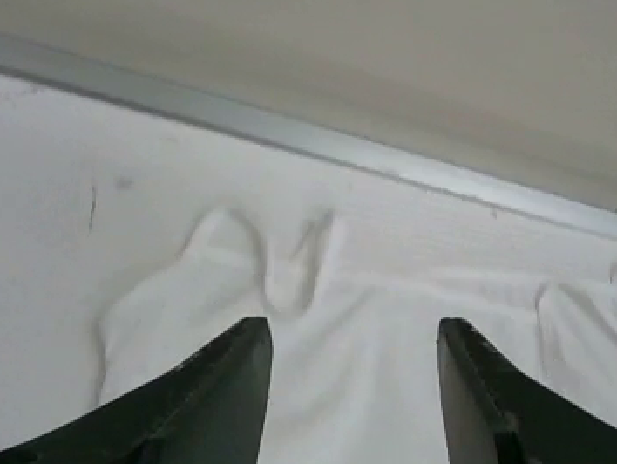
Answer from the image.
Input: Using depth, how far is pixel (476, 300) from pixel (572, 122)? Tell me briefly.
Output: The distance from pixel (476, 300) to pixel (572, 122) is 4.4 in.
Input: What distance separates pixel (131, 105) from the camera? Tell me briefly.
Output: Pixel (131, 105) sits 15.2 in from the camera.
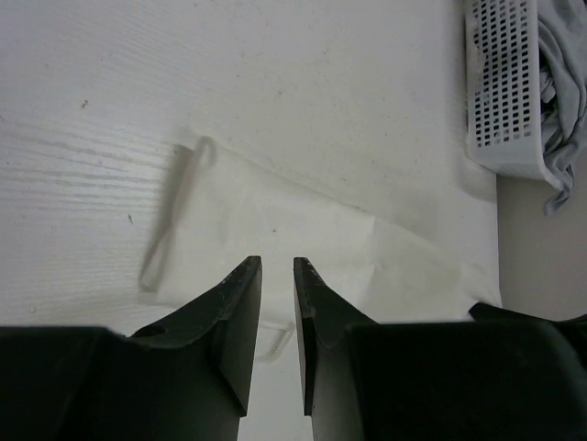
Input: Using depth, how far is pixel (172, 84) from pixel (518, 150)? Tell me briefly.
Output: The distance from pixel (172, 84) to pixel (518, 150) is 19.0 in.
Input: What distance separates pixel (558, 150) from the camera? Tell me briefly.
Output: Pixel (558, 150) sits 23.5 in from the camera.
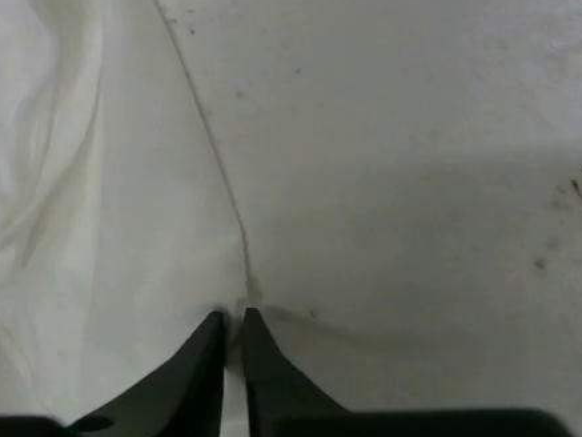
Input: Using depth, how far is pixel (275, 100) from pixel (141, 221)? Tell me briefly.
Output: The distance from pixel (275, 100) to pixel (141, 221) is 2.5 in.
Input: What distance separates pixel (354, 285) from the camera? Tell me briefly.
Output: Pixel (354, 285) sits 5.4 in from the camera.
